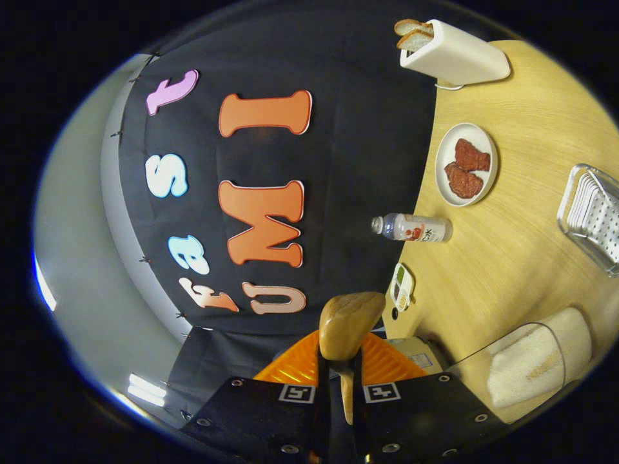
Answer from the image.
Which is nearest the camera out of the spot at (462,307) and the spot at (182,241)?
A. the spot at (182,241)
B. the spot at (462,307)
B
dist the spot at (211,193) to the spot at (245,144)?
A. 43.2 centimeters
B. 75.0 centimeters
C. 24.9 centimeters
C
From where the camera sits, does the spot at (282,219) lie nearer than the spot at (290,279)?
A. Yes
B. No
A
need distance the spot at (318,127) to the spot at (290,279)
A. 244.3 centimeters
B. 460.8 centimeters
C. 68.7 centimeters
D. 129.6 centimeters
C
Depth of the spot at (318,127) from the viewer?
A. 56.5 centimeters
B. 31.4 centimeters
C. 9.7 centimeters
D. 17.4 centimeters
A
